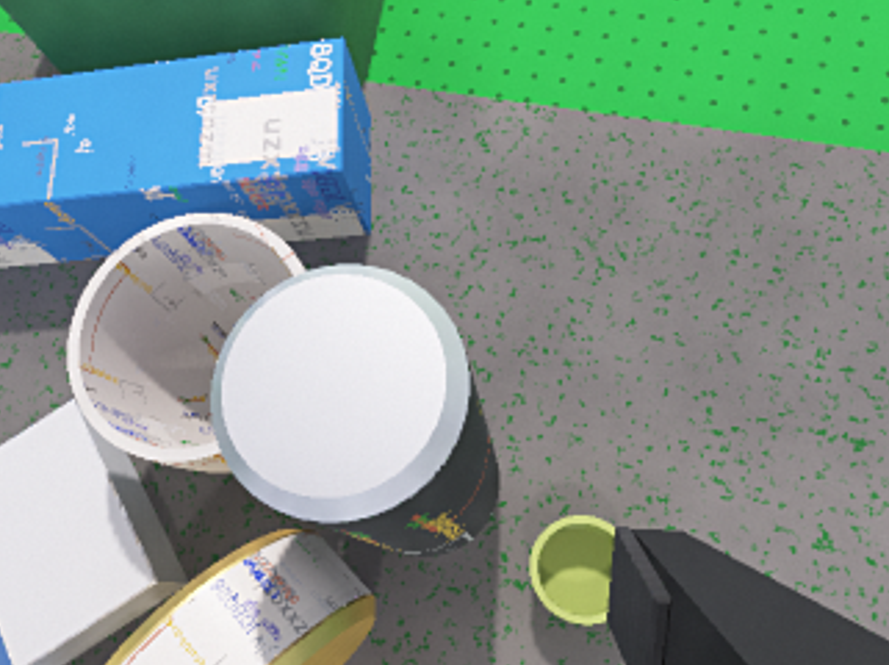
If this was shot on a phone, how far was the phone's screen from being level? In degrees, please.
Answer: approximately 21°
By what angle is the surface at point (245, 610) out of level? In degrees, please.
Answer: approximately 31°
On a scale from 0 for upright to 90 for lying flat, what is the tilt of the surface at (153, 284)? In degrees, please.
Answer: approximately 4°
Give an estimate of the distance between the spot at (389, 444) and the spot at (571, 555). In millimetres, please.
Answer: approximately 135 millimetres
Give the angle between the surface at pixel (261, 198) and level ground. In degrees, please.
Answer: approximately 90°
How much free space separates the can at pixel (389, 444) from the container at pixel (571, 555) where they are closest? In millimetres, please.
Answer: approximately 18 millimetres
